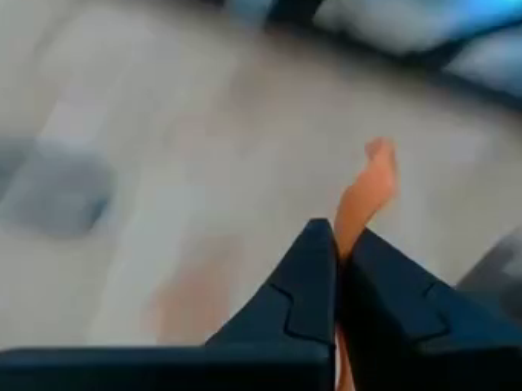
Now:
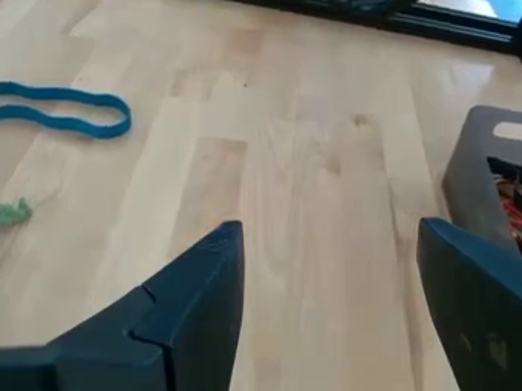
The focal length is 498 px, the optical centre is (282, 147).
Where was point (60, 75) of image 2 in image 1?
[25, 125]
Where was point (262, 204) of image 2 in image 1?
hidden
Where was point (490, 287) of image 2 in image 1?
on the gripper
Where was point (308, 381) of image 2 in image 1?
out of view
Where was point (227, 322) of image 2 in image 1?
on the gripper
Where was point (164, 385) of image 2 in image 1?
on the gripper
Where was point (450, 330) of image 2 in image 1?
on the gripper
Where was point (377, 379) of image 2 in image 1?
out of view
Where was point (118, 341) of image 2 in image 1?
on the gripper
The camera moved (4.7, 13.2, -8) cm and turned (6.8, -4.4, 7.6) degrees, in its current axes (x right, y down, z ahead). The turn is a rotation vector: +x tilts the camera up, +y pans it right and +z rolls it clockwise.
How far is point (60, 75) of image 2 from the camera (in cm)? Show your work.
Same point in image 1: (25, 125)
Lens distortion: small
With the camera's turn undone = (25, 125) rotated by (-6.8, 4.4, -7.6) degrees = (74, 215)
Shift in y = 215 - 75 = 140 px
Pixels from centre = 215 - 147 = 68 px
Depth = (focal length * move down - pixels from centre * move ahead) / shift = (498 * 13.2 - 68 * (-8)) / 140 = (6573.6 - (-544)) / 140 = 7117.6 / 140 = 50.8 cm
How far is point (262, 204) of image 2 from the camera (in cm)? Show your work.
Same point in image 1: hidden, so can't triangulate
Depth ≈ 43.5 cm
